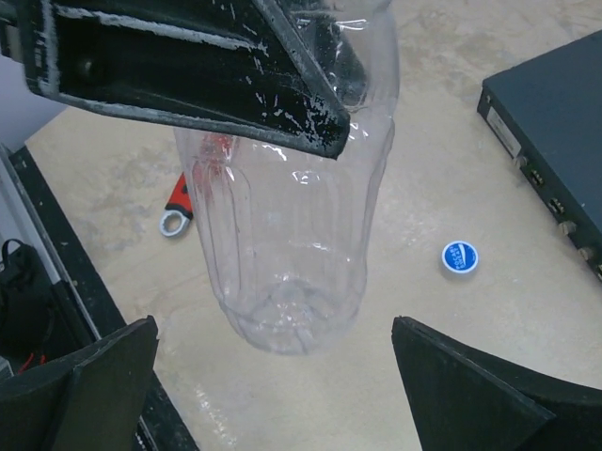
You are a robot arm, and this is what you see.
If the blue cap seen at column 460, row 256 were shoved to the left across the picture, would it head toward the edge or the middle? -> The middle.
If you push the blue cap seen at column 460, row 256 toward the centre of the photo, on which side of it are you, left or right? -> Right.
